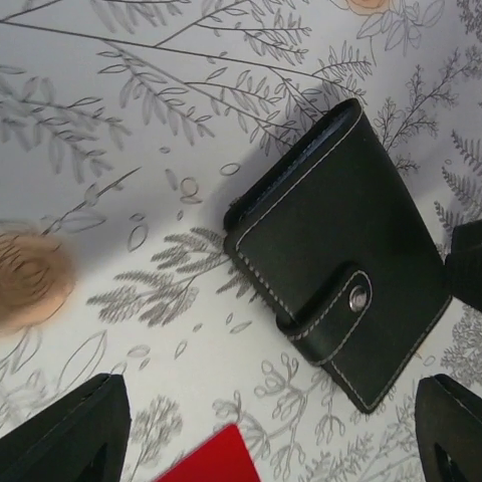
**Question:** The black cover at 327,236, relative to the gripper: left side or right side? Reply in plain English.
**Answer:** right

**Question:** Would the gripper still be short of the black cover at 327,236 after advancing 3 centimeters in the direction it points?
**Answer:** Yes

